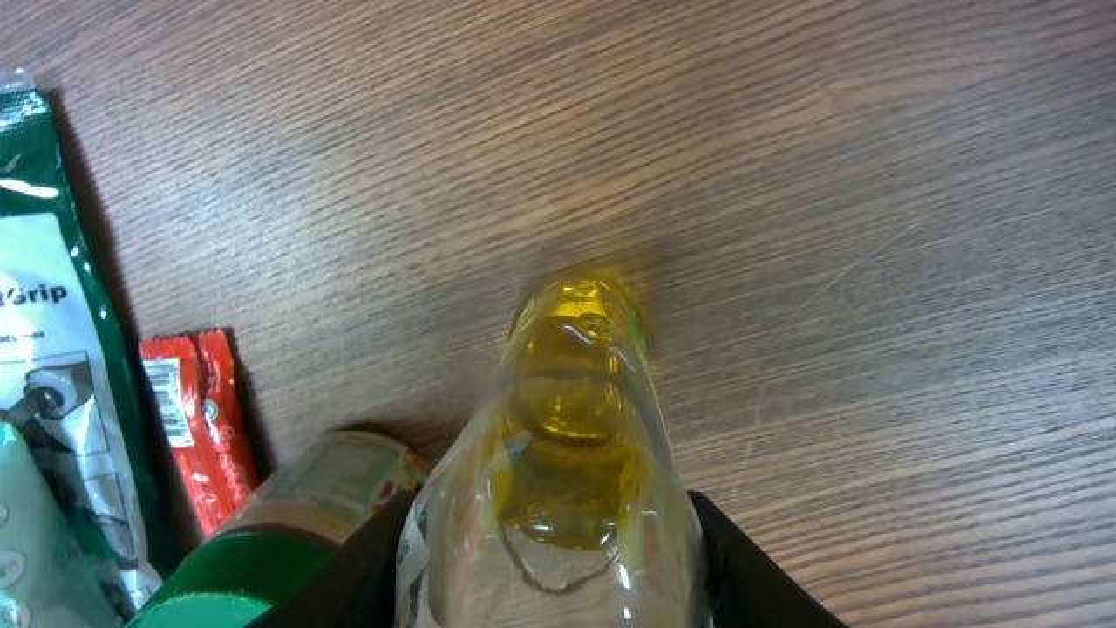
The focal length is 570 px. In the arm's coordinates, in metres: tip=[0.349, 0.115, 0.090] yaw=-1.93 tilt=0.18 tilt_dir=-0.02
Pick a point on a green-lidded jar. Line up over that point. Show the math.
Green-lidded jar: pixel (326, 491)
Spot straight below the gripper: (572, 340)
Offset right in the picture ~ -0.071 m
Offset up in the picture ~ -0.035 m
Picture right, in the arm's axes = (cos(yaw), sin(yaw)) = (cos(-1.93), sin(-1.93)) = (-0.352, -0.936)
Picture up, in the arm's axes = (-sin(yaw), cos(yaw)) = (0.936, -0.352)
Move = offset right * picture right + offset up * picture up = -0.071 * (-0.352, -0.936) + (-0.035) * (0.936, -0.352) = (-0.008, 0.079) m
Target = tip + move = (0.349, 0.115) + (-0.008, 0.079) = (0.341, 0.194) m
Length of the move = sqrt((-0.008)**2 + 0.079**2) = 0.079 m
Already lined up (within 0.02 m)? 0.079 >= 0.02, so no
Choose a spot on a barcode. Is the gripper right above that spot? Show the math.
Barcode: pixel (161, 368)
Spot straight below the gripper: (572, 340)
Offset right in the picture ~ -0.147 m
Offset up in the picture ~ -0.012 m
Picture right, in the arm's axes = (cos(yaw), sin(yaw)) = (cos(-1.93), sin(-1.93)) = (-0.352, -0.936)
Picture up, in the arm's axes = (-sin(yaw), cos(yaw)) = (0.936, -0.352)
Move = offset right * picture right + offset up * picture up = -0.147 * (-0.352, -0.936) + (-0.012) * (0.936, -0.352) = (0.041, 0.142) m
Target = tip + move = (0.349, 0.115) + (0.041, 0.142) = (0.390, 0.257) m
Length of the move = sqrt(0.041**2 + 0.142**2) = 0.148 m
Lined up (within 0.02 m)? 0.148 >= 0.02, so no
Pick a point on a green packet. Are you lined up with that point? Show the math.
Green packet: pixel (67, 382)
Spot straight below the gripper: (572, 340)
Offset right in the picture ~ -0.178 m
Offset up in the picture ~ -0.016 m
Picture right, in the arm's axes = (cos(yaw), sin(yaw)) = (cos(-1.93), sin(-1.93)) = (-0.352, -0.936)
Picture up, in the arm's axes = (-sin(yaw), cos(yaw)) = (0.936, -0.352)
Move = offset right * picture right + offset up * picture up = -0.178 * (-0.352, -0.936) + (-0.016) * (0.936, -0.352) = (0.048, 0.172) m
Target = tip + move = (0.349, 0.115) + (0.048, 0.172) = (0.397, 0.287) m
Length of the move = sqrt(0.048**2 + 0.172**2) = 0.179 m
Lined up (within 0.02 m)? 0.179 >= 0.02, so no
